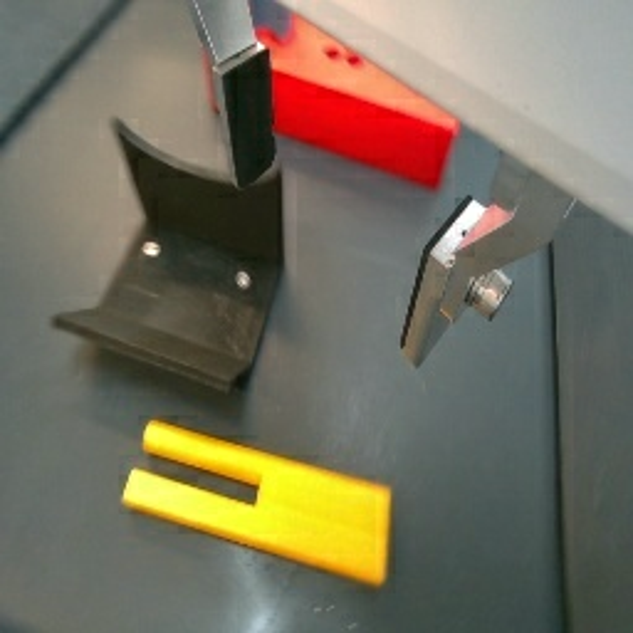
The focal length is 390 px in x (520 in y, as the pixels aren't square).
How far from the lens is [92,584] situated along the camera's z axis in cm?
21.2

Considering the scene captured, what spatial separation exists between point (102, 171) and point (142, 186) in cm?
8.7

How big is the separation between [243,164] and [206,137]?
0.243 m

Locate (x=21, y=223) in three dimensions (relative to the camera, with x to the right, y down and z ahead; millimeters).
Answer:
(-239, -58, 316)

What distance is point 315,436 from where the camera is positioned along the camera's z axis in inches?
9.88

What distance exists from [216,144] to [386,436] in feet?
0.834

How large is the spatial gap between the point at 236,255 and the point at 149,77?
21.7 centimetres

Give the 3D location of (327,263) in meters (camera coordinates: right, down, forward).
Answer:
(0.015, -0.032, 0.310)

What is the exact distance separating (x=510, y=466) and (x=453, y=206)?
0.568 feet

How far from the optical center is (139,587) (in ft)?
0.696

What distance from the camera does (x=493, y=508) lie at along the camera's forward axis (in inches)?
9.28

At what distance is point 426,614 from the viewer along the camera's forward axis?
0.211 m

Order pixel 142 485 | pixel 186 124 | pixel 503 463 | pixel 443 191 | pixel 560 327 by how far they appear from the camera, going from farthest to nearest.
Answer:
pixel 186 124 → pixel 443 191 → pixel 560 327 → pixel 503 463 → pixel 142 485

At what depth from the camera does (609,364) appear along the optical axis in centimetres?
24.5

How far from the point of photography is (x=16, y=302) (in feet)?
0.934

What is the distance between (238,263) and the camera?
0.978 feet

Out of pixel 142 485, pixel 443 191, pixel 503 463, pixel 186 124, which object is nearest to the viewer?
pixel 142 485

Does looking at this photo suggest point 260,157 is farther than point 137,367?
No

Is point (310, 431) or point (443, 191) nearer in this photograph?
point (310, 431)

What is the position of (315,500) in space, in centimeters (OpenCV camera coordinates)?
(0.3, 7.9, 22.0)

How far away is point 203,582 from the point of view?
0.214m

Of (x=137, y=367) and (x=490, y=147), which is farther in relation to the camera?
(x=490, y=147)

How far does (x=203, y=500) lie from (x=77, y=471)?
0.086 metres
